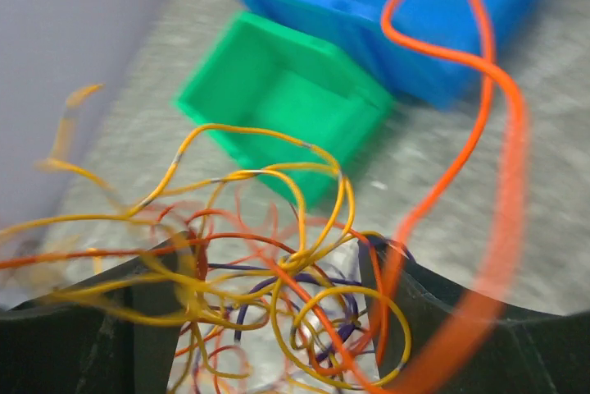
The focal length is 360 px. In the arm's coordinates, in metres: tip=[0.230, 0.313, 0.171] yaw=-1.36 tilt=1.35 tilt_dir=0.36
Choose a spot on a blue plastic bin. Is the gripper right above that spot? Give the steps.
Blue plastic bin: at (342, 20)
Spot straight below the gripper: (393, 294)
Offset right in the picture ≈ 0.019 m (measured in the arm's xy plane; from this camera angle, the point appears left of the landing spot)
Offset up in the picture ≈ 0.169 m
Picture right, in the arm's axes = (cos(yaw), sin(yaw)) = (cos(-1.36), sin(-1.36)) = (0.209, -0.978)
Picture up, in the arm's axes = (-sin(yaw), cos(yaw)) = (0.978, 0.209)
Move = offset right · picture right + offset up · picture up = 0.019 · (0.209, -0.978) + 0.169 · (0.978, 0.209) = (0.169, 0.017) m
Target = tip + move = (0.230, 0.313) + (0.169, 0.017) = (0.399, 0.330) m
Distance to move = √(0.169² + 0.017²) = 0.170 m
Lined up (within 0.02 m)? 0.170 ≥ 0.02, so no
